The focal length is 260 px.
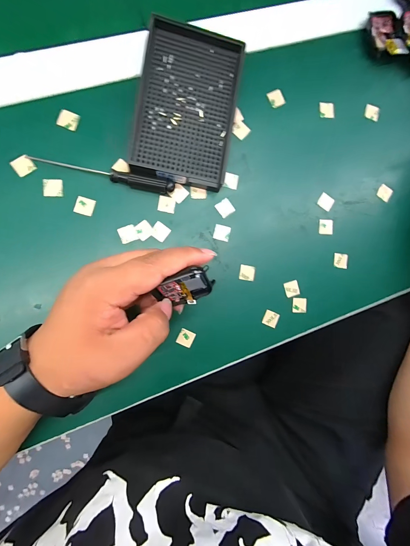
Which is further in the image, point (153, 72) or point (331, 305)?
point (331, 305)

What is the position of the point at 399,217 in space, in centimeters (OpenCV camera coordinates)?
(22.5, -6.4, 29.9)

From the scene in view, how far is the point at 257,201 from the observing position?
270 millimetres

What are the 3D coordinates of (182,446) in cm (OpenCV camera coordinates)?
(-2.4, 19.2, 28.7)

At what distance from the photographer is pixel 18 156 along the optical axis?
0.235 m

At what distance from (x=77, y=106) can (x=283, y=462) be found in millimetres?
466

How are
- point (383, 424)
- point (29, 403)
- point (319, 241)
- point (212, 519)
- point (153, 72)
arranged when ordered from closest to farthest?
point (29, 403)
point (212, 519)
point (153, 72)
point (319, 241)
point (383, 424)

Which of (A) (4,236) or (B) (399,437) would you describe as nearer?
(A) (4,236)

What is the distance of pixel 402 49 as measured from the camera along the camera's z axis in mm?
279

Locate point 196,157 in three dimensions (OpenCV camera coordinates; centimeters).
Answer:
(-0.8, -11.1, 24.8)

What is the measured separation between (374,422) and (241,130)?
375 millimetres

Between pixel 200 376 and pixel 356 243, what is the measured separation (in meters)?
0.223

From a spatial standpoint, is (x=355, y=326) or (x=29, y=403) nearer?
(x=29, y=403)

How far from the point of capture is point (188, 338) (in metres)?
0.260

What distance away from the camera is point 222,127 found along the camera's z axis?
0.250 metres

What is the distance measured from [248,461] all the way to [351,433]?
134mm

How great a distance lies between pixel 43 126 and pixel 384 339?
430 mm

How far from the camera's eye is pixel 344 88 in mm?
285

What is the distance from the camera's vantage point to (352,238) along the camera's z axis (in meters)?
0.289

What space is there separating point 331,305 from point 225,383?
7.45 inches

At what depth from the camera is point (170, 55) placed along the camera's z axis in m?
0.240

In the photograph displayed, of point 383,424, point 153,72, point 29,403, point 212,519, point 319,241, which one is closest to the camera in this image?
point 29,403

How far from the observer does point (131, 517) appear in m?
0.194
